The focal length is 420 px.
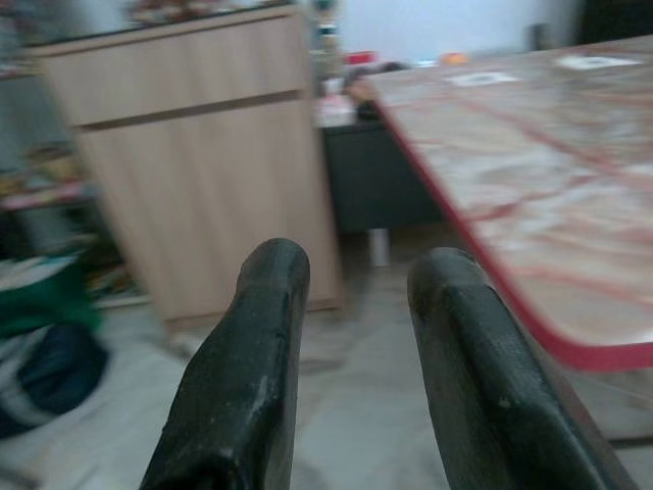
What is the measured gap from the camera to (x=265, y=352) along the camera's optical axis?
0.062m

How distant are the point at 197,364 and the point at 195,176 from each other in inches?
40.23

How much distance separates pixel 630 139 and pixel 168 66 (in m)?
0.853

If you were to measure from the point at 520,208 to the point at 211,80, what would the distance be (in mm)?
784

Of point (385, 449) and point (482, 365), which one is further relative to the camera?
point (385, 449)

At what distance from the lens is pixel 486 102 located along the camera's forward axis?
24.66 inches

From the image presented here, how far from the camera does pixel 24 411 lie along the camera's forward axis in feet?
3.263

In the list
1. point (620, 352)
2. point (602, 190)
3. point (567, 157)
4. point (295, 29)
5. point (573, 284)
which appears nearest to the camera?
point (620, 352)

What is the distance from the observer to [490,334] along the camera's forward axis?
0.066 meters

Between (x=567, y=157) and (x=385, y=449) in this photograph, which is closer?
(x=567, y=157)

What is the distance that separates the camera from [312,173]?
1.032 meters

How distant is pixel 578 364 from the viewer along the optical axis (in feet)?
0.711

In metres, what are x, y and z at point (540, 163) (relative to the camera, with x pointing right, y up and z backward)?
(0.206, 0.078, -0.405)

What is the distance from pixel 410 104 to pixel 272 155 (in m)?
0.428

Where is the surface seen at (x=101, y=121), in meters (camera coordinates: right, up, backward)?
(-0.523, 0.278, -0.944)

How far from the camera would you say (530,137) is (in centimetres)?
47.4

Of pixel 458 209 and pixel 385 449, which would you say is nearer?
pixel 458 209

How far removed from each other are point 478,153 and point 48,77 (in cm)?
92.5

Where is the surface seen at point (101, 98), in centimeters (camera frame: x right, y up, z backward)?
(-50.8, 32.2, -91.8)

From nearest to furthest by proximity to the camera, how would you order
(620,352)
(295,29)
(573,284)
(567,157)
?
(620,352) < (573,284) < (567,157) < (295,29)

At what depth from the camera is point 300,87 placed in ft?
3.042

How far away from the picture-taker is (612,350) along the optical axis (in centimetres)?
20.9
